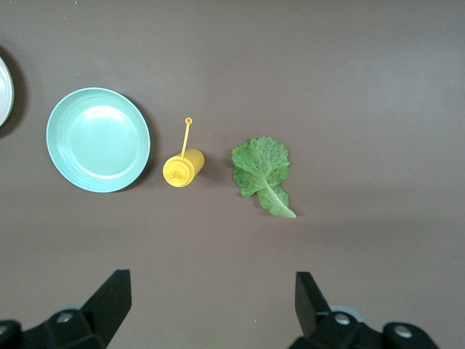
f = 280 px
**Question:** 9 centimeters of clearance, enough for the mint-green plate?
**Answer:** No

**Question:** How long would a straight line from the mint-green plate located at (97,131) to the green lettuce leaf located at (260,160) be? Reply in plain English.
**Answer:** Around 32.3 centimeters, point to point.

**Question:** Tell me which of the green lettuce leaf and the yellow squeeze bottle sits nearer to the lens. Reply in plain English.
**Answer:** I'd say the yellow squeeze bottle.

